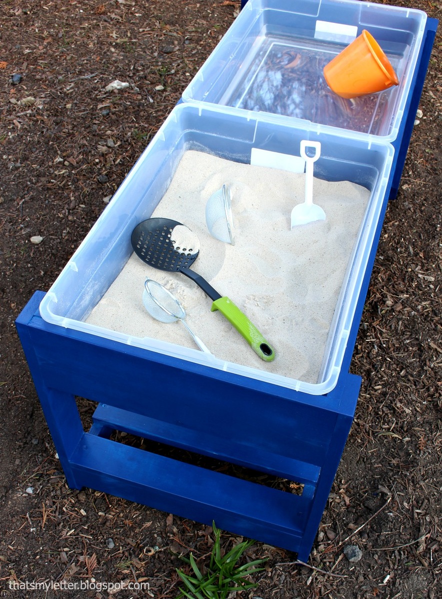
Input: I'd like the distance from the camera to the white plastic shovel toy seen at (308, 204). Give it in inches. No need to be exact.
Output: 61 in
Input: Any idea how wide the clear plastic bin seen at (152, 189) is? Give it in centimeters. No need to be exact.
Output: 48 cm
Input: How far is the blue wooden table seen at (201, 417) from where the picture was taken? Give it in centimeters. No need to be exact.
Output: 133 cm
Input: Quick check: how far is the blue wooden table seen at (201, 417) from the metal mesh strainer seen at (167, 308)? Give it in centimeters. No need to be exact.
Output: 18 cm
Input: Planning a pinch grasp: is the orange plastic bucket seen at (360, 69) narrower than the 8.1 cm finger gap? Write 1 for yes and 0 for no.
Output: 0
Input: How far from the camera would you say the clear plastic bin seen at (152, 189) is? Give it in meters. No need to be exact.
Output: 1.57 m
